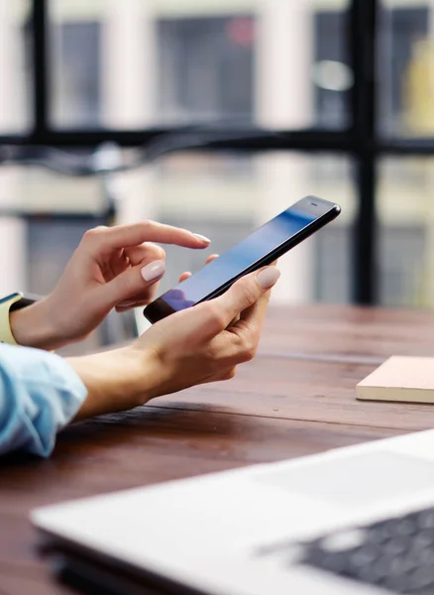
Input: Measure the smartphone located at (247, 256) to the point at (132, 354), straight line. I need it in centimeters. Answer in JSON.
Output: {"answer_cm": 12.0}
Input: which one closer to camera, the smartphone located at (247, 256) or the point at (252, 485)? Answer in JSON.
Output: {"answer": "point at (252, 485)"}
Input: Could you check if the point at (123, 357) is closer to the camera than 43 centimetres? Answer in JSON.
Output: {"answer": false}
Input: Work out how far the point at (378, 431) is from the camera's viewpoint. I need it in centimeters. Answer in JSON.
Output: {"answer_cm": 81.0}
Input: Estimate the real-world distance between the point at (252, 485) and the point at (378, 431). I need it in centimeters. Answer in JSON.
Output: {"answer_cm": 16.0}
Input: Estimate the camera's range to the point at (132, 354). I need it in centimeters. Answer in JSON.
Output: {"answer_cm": 82.8}
